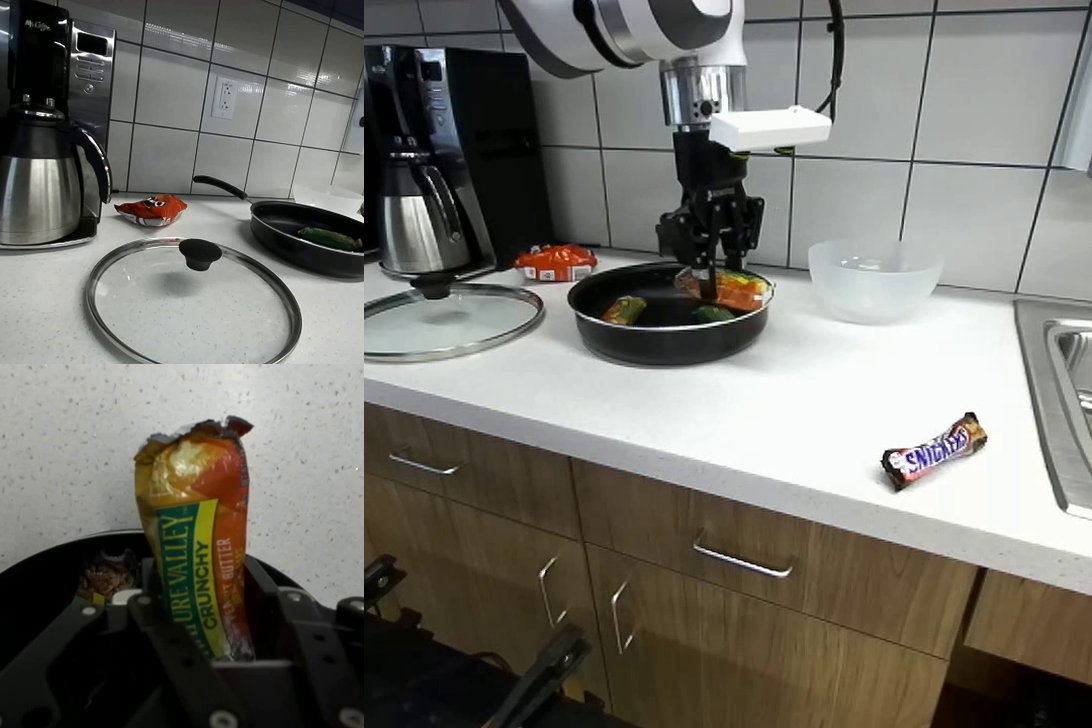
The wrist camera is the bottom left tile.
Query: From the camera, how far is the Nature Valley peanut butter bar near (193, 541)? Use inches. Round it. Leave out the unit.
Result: 5
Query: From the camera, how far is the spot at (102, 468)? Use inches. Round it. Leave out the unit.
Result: 10
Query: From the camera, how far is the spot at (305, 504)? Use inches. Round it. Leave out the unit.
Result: 10
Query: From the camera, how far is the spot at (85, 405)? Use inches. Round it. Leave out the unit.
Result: 9
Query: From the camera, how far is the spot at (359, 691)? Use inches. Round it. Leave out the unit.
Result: 3
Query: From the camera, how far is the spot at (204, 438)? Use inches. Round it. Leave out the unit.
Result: 5
